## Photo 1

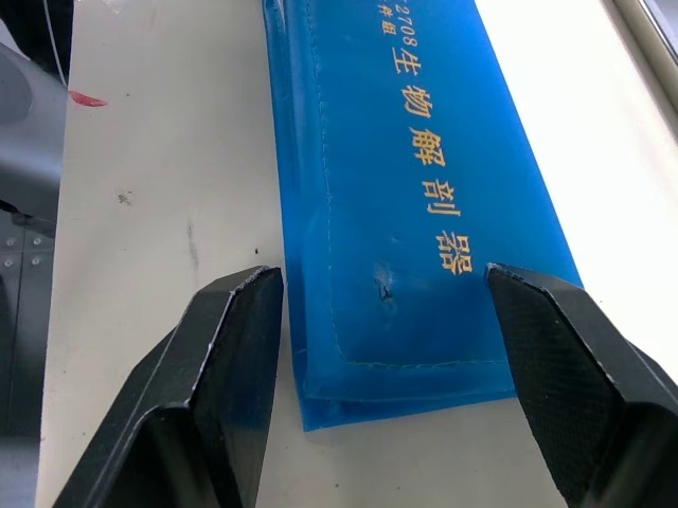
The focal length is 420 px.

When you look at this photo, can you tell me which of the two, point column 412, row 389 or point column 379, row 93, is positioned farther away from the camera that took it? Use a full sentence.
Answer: Between point column 379, row 93 and point column 412, row 389, the one that lies farther from the camera is point column 379, row 93.
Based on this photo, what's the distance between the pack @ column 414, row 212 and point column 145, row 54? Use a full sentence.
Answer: Going straight from the pack @ column 414, row 212 to point column 145, row 54 covers 100 millimetres.
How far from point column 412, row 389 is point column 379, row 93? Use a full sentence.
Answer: The distance from point column 379, row 93 to point column 412, row 389 is 83 millimetres.
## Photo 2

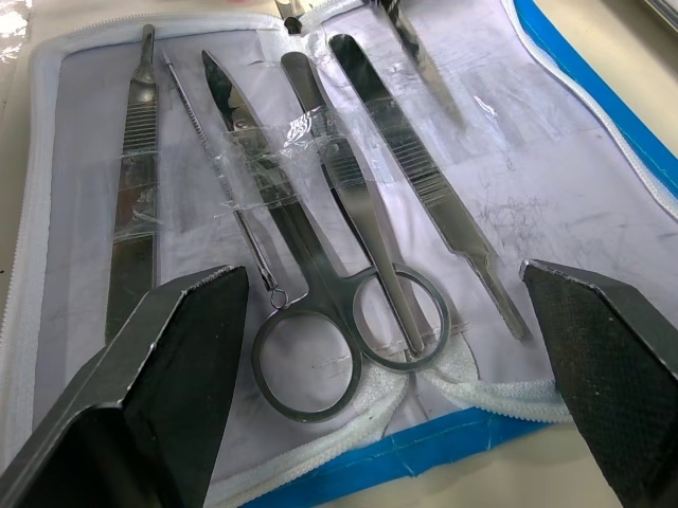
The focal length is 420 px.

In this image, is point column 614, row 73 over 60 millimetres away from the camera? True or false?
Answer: True.
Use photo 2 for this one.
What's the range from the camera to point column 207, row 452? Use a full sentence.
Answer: Point column 207, row 452 lies at roughly 72 millimetres from the camera.
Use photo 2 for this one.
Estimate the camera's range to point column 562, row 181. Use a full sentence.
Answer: The image puts point column 562, row 181 at a depth of 116 millimetres.
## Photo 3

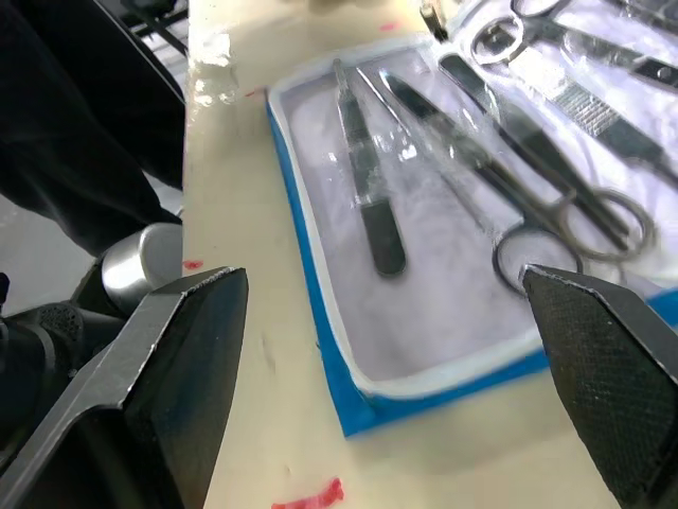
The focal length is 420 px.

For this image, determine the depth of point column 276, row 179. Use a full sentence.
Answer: The image puts point column 276, row 179 at a depth of 176 millimetres.
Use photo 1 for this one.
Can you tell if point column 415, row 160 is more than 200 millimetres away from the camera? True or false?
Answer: False.
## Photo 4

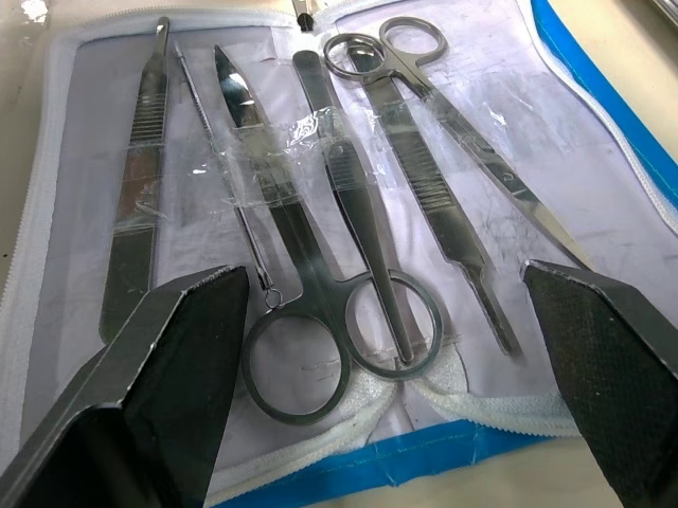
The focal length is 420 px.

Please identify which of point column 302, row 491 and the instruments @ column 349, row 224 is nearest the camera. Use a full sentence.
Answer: Looking at point column 302, row 491 and the instruments @ column 349, row 224, what sits nearer the lens is point column 302, row 491.
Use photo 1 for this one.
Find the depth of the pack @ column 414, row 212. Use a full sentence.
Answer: The distance from the camera to the pack @ column 414, row 212 is 106 millimetres.
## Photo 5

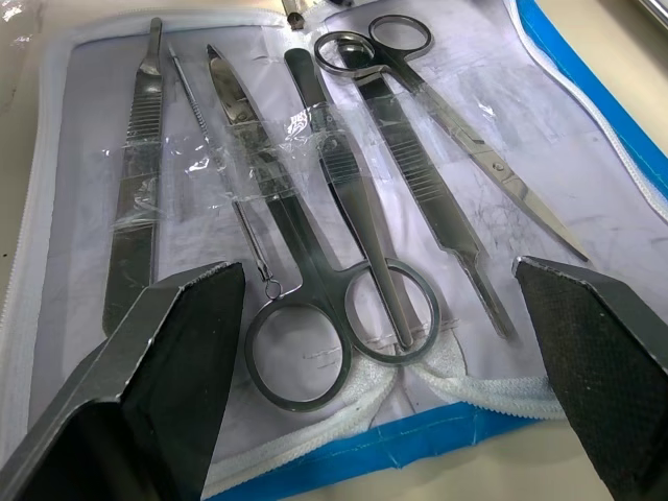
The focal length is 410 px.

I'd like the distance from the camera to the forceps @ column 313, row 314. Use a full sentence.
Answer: The range from the camera to the forceps @ column 313, row 314 is 102 millimetres.
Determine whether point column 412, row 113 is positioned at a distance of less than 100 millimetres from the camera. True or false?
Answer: False.
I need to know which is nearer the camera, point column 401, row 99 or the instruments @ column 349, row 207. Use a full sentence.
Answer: Between point column 401, row 99 and the instruments @ column 349, row 207, the one more in the foreground is the instruments @ column 349, row 207.
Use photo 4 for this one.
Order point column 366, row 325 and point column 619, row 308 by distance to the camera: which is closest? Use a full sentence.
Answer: Between point column 366, row 325 and point column 619, row 308, the one more in the foreground is point column 619, row 308.
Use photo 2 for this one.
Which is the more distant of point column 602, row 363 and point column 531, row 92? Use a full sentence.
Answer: Looking at point column 602, row 363 and point column 531, row 92, the one further back is point column 531, row 92.
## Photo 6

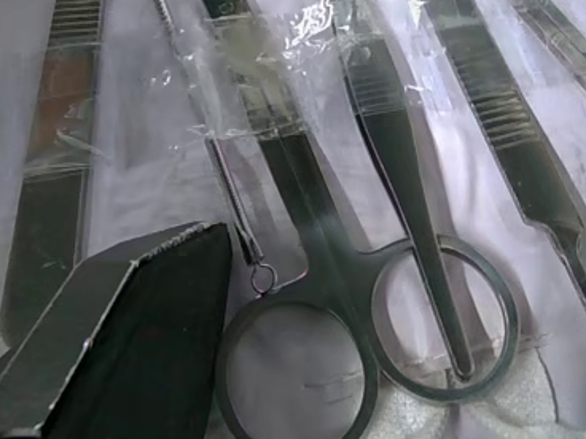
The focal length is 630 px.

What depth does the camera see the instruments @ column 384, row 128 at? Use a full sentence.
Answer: Along the camera's viewing axis, the instruments @ column 384, row 128 are 110 millimetres out.
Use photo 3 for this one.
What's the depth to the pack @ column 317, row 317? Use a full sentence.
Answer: The image puts the pack @ column 317, row 317 at a depth of 133 millimetres.
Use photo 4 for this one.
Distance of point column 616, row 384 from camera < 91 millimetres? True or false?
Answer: True.
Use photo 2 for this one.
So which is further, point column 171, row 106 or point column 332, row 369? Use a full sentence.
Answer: Between point column 171, row 106 and point column 332, row 369, the greater distance from the camera belongs to point column 171, row 106.
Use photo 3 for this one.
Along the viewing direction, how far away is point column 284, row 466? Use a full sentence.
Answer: Relative to the camera, point column 284, row 466 sits at a depth of 112 millimetres.
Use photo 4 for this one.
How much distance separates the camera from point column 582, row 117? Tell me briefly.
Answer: The depth of point column 582, row 117 is 124 millimetres.
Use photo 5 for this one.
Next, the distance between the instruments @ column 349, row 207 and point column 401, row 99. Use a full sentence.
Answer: The vector from the instruments @ column 349, row 207 to point column 401, row 99 has a length of 48 millimetres.
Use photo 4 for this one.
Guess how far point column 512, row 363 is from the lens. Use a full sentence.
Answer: The range from the camera to point column 512, row 363 is 94 millimetres.
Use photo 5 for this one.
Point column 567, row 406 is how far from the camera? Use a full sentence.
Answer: The distance between the camera and point column 567, row 406 comes out to 78 millimetres.
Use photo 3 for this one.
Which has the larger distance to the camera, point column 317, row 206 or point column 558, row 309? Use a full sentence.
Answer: Between point column 317, row 206 and point column 558, row 309, the more distant from the lens is point column 317, row 206.
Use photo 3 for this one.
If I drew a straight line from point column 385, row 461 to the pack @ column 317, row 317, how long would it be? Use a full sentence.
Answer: Point column 385, row 461 and the pack @ column 317, row 317 sit about 46 millimetres from each other.
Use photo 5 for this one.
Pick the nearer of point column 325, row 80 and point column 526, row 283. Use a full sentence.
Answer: Looking at point column 325, row 80 and point column 526, row 283, what sits nearer the lens is point column 526, row 283.
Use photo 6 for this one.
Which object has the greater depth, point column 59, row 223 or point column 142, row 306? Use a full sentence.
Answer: Between point column 59, row 223 and point column 142, row 306, the one lying at greater depth is point column 59, row 223.
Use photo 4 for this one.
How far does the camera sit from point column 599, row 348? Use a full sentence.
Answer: The camera is separated from point column 599, row 348 by 72 millimetres.
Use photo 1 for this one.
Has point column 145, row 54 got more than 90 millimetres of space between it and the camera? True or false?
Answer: True.
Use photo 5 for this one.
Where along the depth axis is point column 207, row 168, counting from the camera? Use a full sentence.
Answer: The camera is separated from point column 207, row 168 by 119 millimetres.
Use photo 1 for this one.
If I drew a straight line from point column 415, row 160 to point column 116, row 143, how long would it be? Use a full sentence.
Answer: The real-world distance between point column 415, row 160 and point column 116, row 143 is approximately 83 millimetres.
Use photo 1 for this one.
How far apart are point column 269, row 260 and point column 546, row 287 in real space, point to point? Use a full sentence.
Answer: The straight-line distance between point column 269, row 260 and point column 546, row 287 is 64 millimetres.
